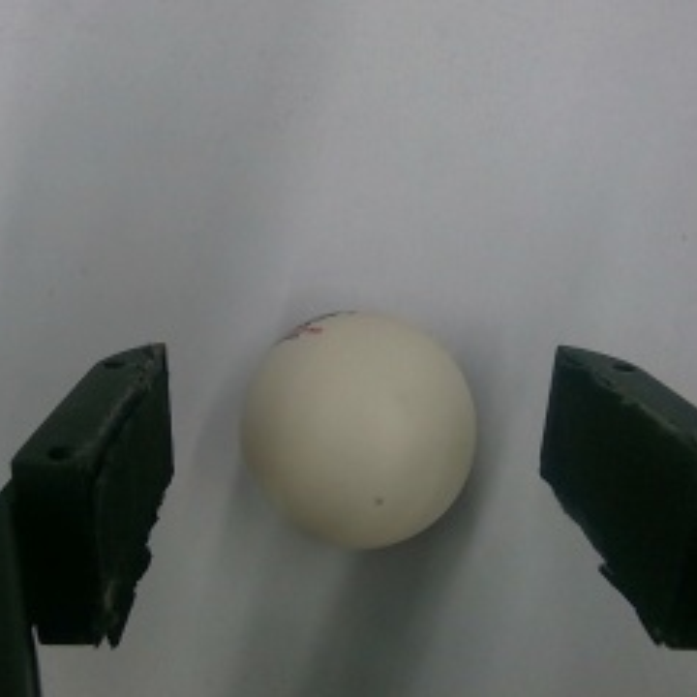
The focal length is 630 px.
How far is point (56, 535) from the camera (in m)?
0.066
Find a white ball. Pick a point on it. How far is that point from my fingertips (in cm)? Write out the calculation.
Where the fingertips would meet: pixel (358, 390), depth ≈ 11.4 cm
White ball: pixel (358, 425), depth ≈ 9.5 cm
Ahead = object depth − fingertip depth = 9.5 − 11.4 = -1.9 cm
Right of the fingertips ≈ -0.2 cm
Down from the fingertips ≈ 0.4 cm
Straight-line distance = √(ahead² + right² + down²) = √((-1.9)² + (-0.2)² + 0.4²) = 2.0 cm
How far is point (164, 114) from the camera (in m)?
0.140
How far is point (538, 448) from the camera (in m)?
0.127
